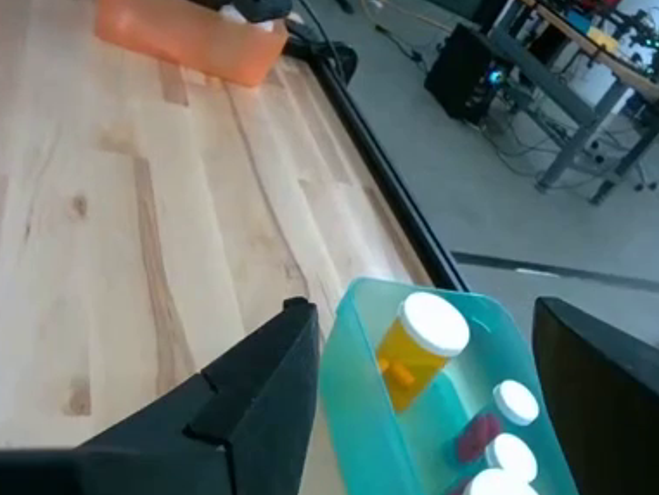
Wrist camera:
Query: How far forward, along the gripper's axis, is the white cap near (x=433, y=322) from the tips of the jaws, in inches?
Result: Around 8.0 inches to go.
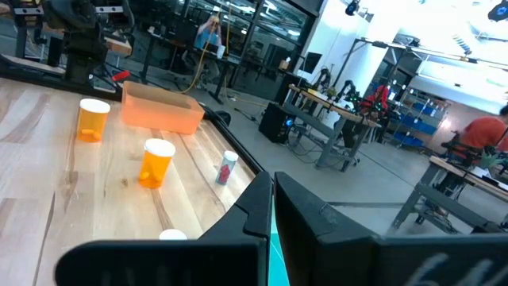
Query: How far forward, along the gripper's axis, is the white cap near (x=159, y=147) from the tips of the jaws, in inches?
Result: Around 10.5 inches to go.
